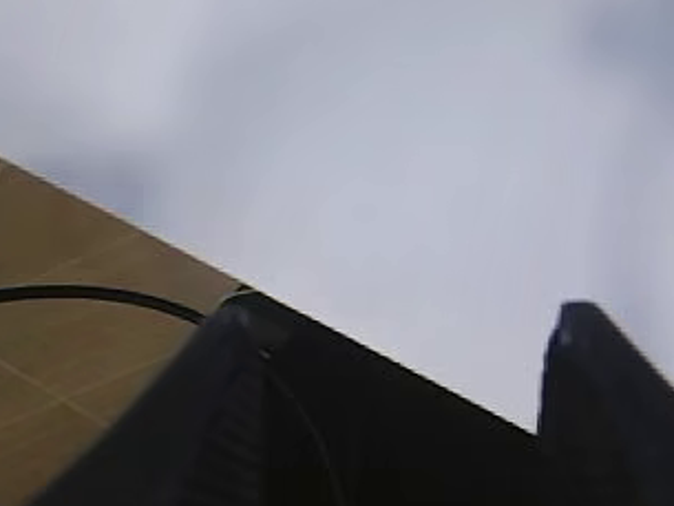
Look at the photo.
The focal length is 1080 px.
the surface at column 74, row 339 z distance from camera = 142 centimetres
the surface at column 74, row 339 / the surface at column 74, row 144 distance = 99 centimetres
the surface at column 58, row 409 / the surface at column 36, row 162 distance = 102 centimetres
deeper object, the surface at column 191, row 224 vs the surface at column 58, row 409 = The surface at column 58, row 409
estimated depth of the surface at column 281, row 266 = 43 centimetres
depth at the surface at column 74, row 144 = 46 centimetres
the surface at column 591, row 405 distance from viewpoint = 10 centimetres
